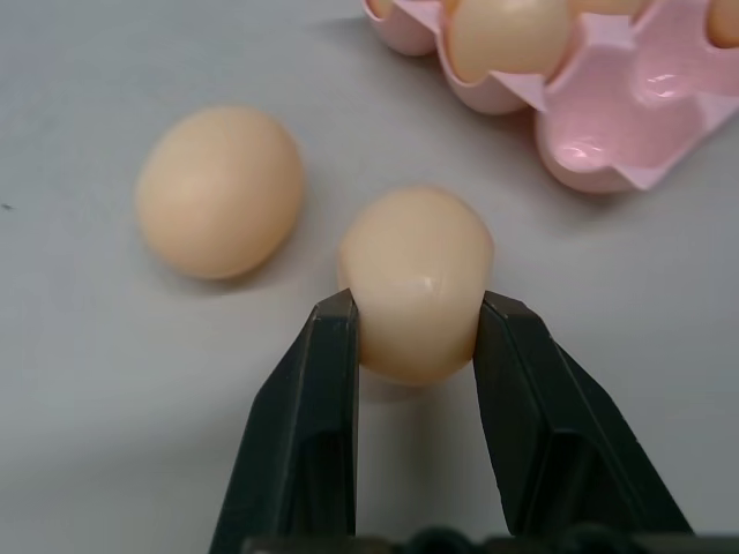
Estimate, in the real 3D scene, the distance from the surface at column 573, row 186 to the surface at column 204, row 322.

116 mm

Give the depth of the surface at column 592, row 399 relative to the camera.

67 mm

how far away is the surface at column 204, row 322 from the camera in this shot

116 mm

Compute the depth of the surface at column 447, row 39 in camera coordinates.

144 mm

Please compare the surface at column 519, row 319 and the surface at column 573, row 186 and say which is nearer to the camera.

The surface at column 519, row 319

Nearer to camera: the surface at column 357, row 224, or the surface at column 426, row 308?

The surface at column 426, row 308

Judging from the image, how far is the surface at column 519, row 319 from the surface at column 447, row 39?

105 mm

Distance of the surface at column 426, row 308 relative to the surface at column 357, row 224?

33 mm

